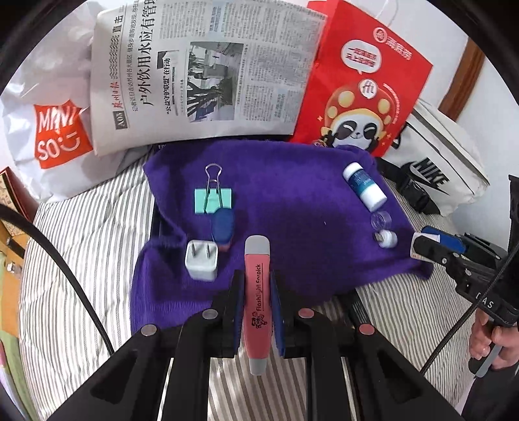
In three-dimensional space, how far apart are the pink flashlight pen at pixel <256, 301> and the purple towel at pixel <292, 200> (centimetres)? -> Somewhere around 16.8 centimeters.
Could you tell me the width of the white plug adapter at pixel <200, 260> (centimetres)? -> My estimate is 2.8 centimeters.
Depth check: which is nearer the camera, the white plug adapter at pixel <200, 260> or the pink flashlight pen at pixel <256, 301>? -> Should be the pink flashlight pen.
